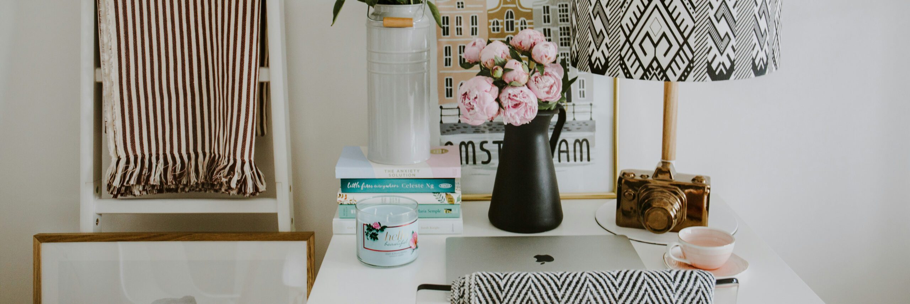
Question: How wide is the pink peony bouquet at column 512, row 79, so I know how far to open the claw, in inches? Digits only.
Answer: 6.6

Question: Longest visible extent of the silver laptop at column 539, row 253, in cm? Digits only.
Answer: 29.7

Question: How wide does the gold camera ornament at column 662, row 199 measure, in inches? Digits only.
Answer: 5.9

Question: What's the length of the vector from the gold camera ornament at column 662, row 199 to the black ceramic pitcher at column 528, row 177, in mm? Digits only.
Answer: 215

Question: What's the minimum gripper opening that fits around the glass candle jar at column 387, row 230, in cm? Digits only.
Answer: 9.0

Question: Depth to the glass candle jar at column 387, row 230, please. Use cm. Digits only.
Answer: 122.2

